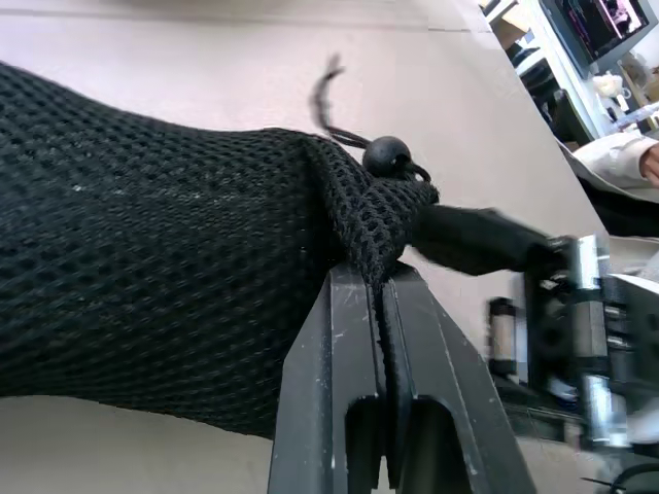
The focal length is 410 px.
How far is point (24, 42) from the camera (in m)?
0.157
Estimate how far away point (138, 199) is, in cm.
10.4
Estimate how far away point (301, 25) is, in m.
0.273
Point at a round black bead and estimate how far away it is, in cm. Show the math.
Pixel: (387, 151)
Opposite edges: (372, 142), (398, 170)
Span in the image = √((398 − 372)² + (170 − 142)²) = 38 px
Real span ≈ 1.1 cm
Depth = focal length × real span / span in the image = 410 × 1.1 / 38 = 11.9 cm
